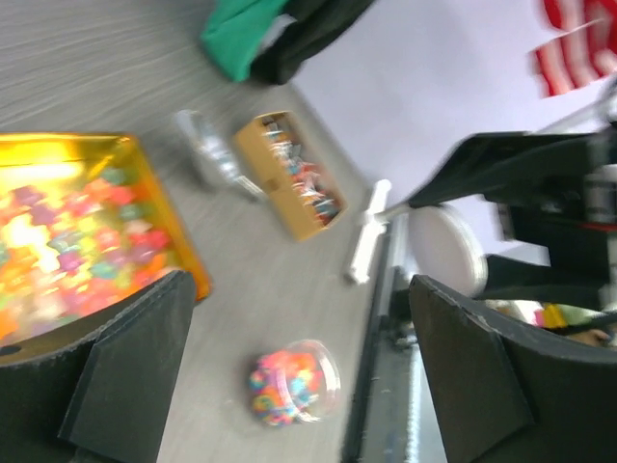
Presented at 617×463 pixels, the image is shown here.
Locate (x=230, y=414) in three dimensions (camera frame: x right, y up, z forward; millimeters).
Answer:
(-77, -177, 369)

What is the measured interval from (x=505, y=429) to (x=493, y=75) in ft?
2.708

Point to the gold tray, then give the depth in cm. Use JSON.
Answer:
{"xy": [58, 147], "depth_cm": 31.5}

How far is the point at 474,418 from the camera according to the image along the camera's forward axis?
0.305ft

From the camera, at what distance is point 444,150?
86.4 cm

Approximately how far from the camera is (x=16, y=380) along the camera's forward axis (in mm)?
58

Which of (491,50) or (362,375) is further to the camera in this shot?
(491,50)

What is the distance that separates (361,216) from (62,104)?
537mm

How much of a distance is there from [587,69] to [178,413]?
0.691 m

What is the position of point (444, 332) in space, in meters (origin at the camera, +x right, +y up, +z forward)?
(0.040, -0.029, 0.112)

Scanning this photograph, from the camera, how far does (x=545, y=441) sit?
69 mm

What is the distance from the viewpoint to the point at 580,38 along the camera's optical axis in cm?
53.7

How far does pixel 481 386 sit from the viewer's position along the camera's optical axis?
0.293ft

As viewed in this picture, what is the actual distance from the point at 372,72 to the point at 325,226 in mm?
395

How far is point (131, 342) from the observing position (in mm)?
96

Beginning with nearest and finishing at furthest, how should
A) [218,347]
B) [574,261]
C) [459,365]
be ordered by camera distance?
[459,365] < [574,261] < [218,347]

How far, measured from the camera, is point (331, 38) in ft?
1.991

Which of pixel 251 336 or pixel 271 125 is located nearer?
pixel 251 336
